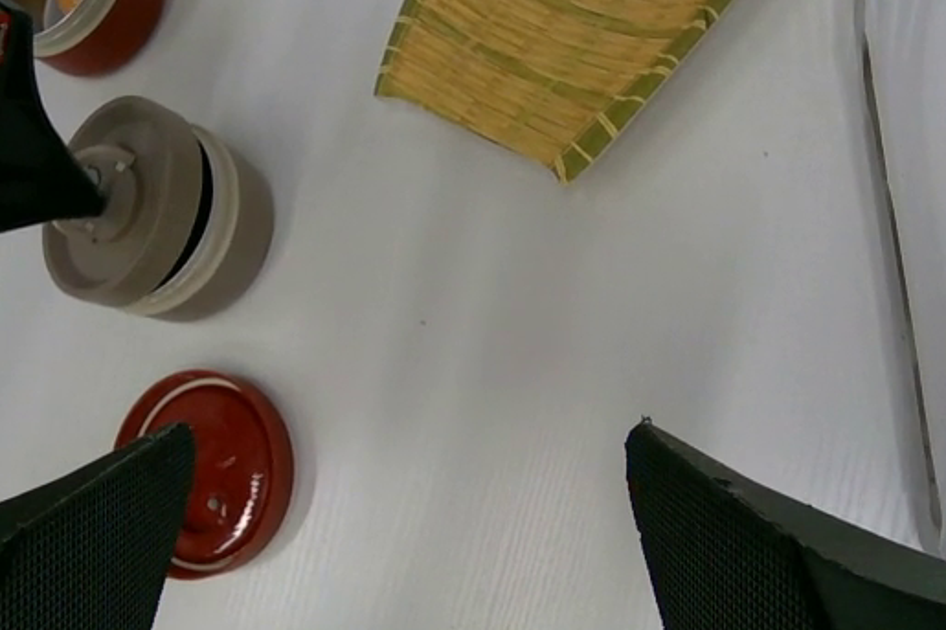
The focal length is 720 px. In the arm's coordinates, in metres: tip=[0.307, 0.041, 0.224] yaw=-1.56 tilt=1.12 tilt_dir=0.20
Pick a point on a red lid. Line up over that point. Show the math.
Red lid: at (241, 495)
Spot straight below the gripper: (572, 468)
Offset right in the image ≈ -0.181 m
Offset up in the image ≈ -0.013 m
Image right, in the arm's axes = (cos(yaw), sin(yaw)) = (cos(-1.56), sin(-1.56)) = (0.011, -1.000)
Image up, in the arm's axes = (-sin(yaw), cos(yaw)) = (1.000, 0.011)
Move = offset right × image right + offset up × image up = -0.181 × (0.011, -1.000) + (-0.013) × (1.000, 0.011) = (-0.015, 0.181) m
Target = tip + move = (0.307, 0.041) + (-0.015, 0.181) = (0.292, 0.222) m
Length of the move = √((-0.015)² + 0.181²) = 0.182 m
Lined up before moving (within 0.02 m)? 0.182 ≥ 0.02, so no
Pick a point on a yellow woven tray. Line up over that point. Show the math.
Yellow woven tray: at (555, 4)
Spot straight below the gripper: (572, 468)
Offset right in the image ≈ 0.005 m (measured parallel to the ground, though from here the point appears left of the landing spot)
Offset up in the image ≈ 0.239 m
Image right, in the arm's axes = (cos(yaw), sin(yaw)) = (cos(-1.56), sin(-1.56)) = (0.011, -1.000)
Image up, in the arm's axes = (-sin(yaw), cos(yaw)) = (1.000, 0.011)
Move = offset right × image right + offset up × image up = 0.005 × (0.011, -1.000) + 0.239 × (1.000, 0.011) = (0.239, -0.002) m
Target = tip + move = (0.307, 0.041) + (0.239, -0.002) = (0.546, 0.039) m
Length of the move = √(0.239² + (-0.002)²) = 0.239 m
Lined up before moving (within 0.02 m)? 0.239 ≥ 0.02, so no
